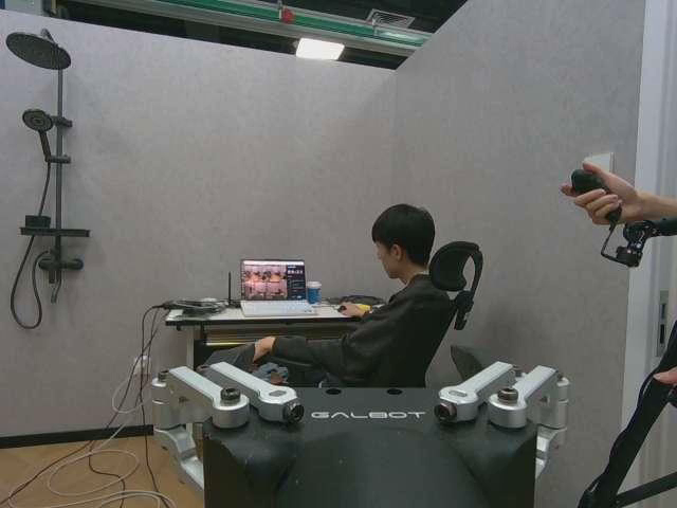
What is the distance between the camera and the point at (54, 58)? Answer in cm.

About 178.4 centimeters.

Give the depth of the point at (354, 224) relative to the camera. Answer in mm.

About 2520 millimeters.

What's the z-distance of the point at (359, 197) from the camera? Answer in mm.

About 2522 millimeters.

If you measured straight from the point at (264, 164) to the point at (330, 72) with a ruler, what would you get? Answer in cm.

About 68.3 centimeters.

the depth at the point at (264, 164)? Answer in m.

About 2.363 meters.

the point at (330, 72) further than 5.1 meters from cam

No.

